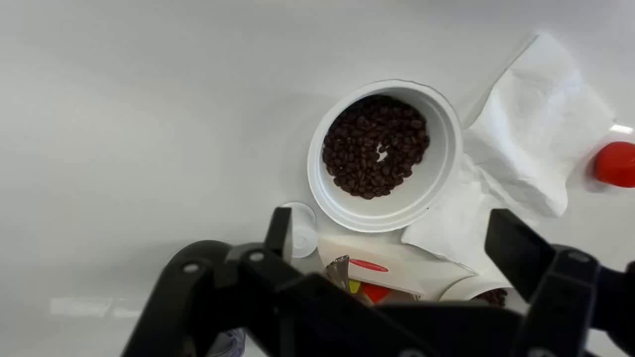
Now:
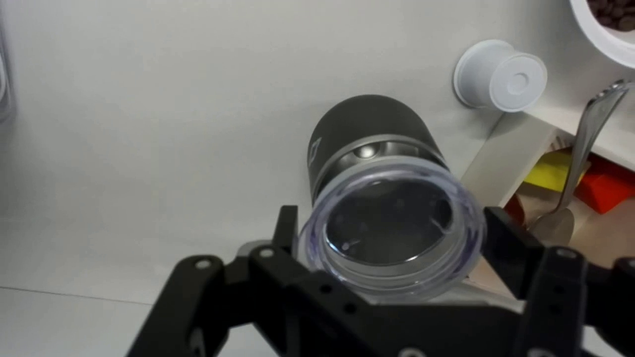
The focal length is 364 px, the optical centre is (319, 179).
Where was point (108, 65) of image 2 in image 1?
[1, 237]
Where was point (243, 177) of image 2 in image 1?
[123, 301]
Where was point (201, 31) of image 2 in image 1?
[79, 211]
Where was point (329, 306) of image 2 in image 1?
on the gripper
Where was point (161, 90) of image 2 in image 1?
[49, 250]
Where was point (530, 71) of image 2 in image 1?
[306, 235]
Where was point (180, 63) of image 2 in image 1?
[63, 232]
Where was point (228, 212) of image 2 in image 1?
[113, 326]
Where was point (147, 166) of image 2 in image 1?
[39, 302]
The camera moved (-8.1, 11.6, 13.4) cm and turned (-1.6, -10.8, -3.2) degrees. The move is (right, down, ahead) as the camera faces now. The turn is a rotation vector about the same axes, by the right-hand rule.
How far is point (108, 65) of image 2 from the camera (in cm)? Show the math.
Match in image 1: (1, 237)
Lens distortion: small
Without the rotation = (1, 237) rotated by (1.6, 10.8, 3.2) degrees = (105, 206)
Shift in y = 206 - 65 = 141 px
Pixels from centre = 206 - 179 = 27 px
Depth = (focal length * move down - pixels from centre * move ahead) / shift = (364 * 11.6 - 27 * 13.4) / 141 = (4222.4 - 361.8) / 141 = 3860.6 / 141 = 27.4 cm
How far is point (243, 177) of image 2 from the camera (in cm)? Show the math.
Match in image 1: (123, 301)
Lens distortion: small
Without the rotation = (123, 301) rotated by (1.6, 10.8, 3.2) degrees = (200, 272)
Shift in y = 272 - 177 = 95 px
Pixels from centre = 272 - 179 = 93 px
Depth = (focal length * move down - pixels from centre * move ahead) / shift = (364 * 11.6 - 93 * 13.4) / 95 = (4222.4 - 1246.2) / 95 = 2976.2 / 95 = 31.3 cm
